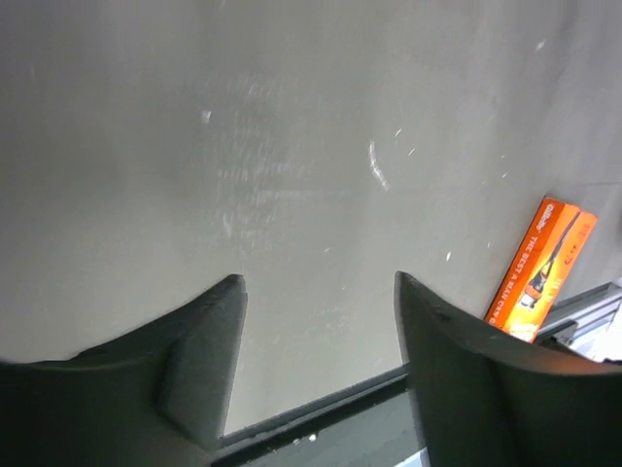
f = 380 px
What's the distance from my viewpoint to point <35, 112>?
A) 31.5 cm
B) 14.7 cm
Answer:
B)
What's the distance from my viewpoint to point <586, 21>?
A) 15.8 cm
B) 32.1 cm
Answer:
B)
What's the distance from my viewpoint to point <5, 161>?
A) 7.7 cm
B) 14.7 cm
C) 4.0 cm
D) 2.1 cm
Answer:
B)
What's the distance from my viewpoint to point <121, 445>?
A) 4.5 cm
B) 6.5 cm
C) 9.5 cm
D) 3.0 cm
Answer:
B)
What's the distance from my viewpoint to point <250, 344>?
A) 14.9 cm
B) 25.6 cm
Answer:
B)
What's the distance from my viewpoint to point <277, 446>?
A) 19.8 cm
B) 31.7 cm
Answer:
B)
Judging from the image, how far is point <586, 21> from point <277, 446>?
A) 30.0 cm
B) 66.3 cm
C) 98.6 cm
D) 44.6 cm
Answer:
D)
